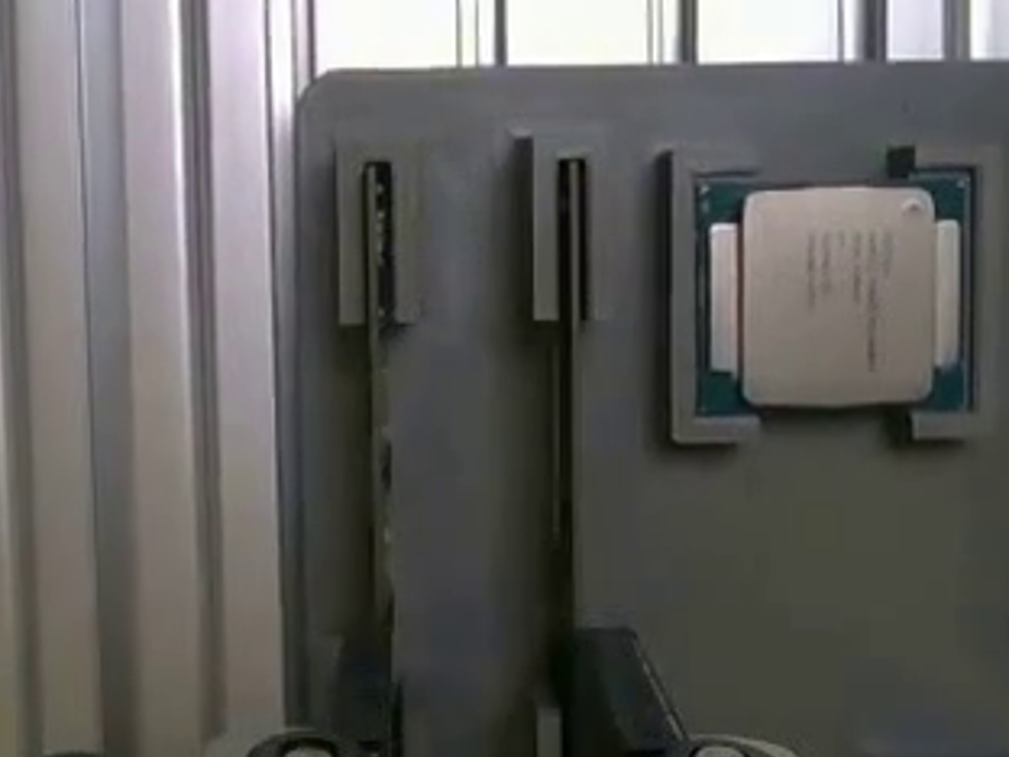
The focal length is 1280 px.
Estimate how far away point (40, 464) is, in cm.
26.9
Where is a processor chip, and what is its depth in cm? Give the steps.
Location: (842, 325)
Edge pixels: (840, 189), (840, 405)
Size in pixels = 405 − 189 = 216 px
True size ≈ 4.2 cm
Depth = focal length × true size / size in pixels = 1280 × 4.2 / 216 = 24.9 cm
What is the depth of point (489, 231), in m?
0.26
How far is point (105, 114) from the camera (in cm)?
26.7
